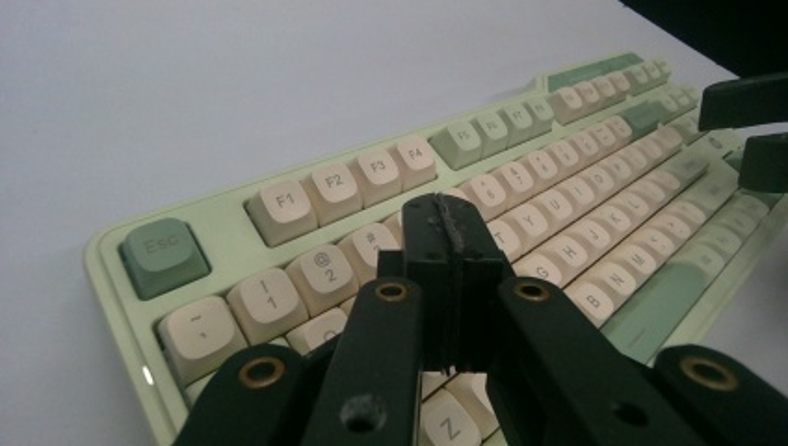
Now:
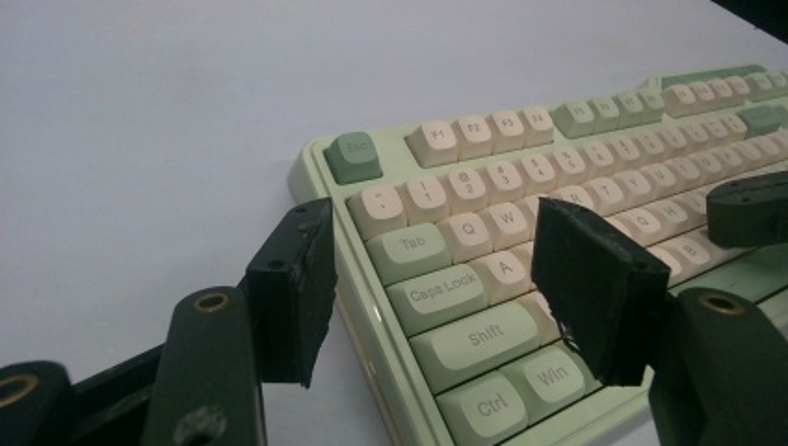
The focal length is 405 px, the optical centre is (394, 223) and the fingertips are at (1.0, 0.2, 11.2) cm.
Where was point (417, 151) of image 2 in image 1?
[261, 223]
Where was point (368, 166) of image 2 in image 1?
[184, 266]
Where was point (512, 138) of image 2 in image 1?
[385, 185]
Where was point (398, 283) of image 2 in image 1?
out of view
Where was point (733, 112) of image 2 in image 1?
[617, 113]
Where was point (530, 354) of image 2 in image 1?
out of view
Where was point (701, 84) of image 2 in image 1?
[586, 84]
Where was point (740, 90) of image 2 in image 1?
[622, 86]
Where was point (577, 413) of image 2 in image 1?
out of view
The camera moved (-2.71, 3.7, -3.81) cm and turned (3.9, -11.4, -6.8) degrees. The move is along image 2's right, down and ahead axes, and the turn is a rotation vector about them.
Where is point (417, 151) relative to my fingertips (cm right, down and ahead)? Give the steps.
Same point in image 1: (261, 223)
Lens distortion: small
Corrected for the turn = (261, 223) rotated by (-3.9, 11.4, 6.8) degrees = (345, 240)
Shift in y = 240 - 151 = 89 px
Pixels from centre = 240 - 223 = 17 px
Depth = (focal length * move down - pixels from centre * move ahead) / shift = (405 * 3.7 - 17 * (-3.81)) / 89 = (1498.5 - (-64.77)) / 89 = 1563.27 / 89 = 17.6 cm
Right of the camera = (x - centre x) * depth / focal length = (417 - 394) * 17.6 / 405 = 1.0 cm
Down from the camera = (y - centre y) * depth / focal length = (151 - 223) * 17.6 / 405 = -3.1 cm
From the fingertips = (right, down, depth) - fingertips = (1.0, -3.1, 17.6) - (1.0, 0.2, 11.2) = (0.0, -3.3, 6.4) cm
Would closing now pinch that exact spot? no
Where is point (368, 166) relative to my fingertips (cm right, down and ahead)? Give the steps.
Same point in image 1: (184, 266)
Lens distortion: small
Corrected for the turn = (184, 266) rotated by (-3.9, 11.4, 6.8) degrees = (272, 271)
Shift in y = 271 - 166 = 105 px
Pixels from centre = 271 - 223 = 48 px
Depth = (focal length * move down - pixels from centre * move ahead) / shift = (405 * 3.7 - 48 * (-3.81)) / 105 = (1498.5 - (-182.88)) / 105 = 1681.38 / 105 = 16.0 cm
Right of the camera = (x - centre x) * depth / focal length = (368 - 394) * 16.0 / 405 = -1.0 cm
Down from the camera = (y - centre y) * depth / focal length = (166 - 223) * 16.0 / 405 = -2.3 cm
From the fingertips = (right, down, depth) - fingertips = (-1.0, -2.3, 16.0) - (1.0, 0.2, 11.2) = (-2.0, -2.5, 4.8) cm
Would closing now pinch that exact spot? no
